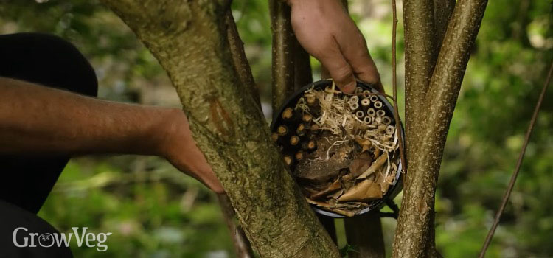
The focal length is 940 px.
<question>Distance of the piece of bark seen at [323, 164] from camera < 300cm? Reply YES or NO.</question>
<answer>YES</answer>
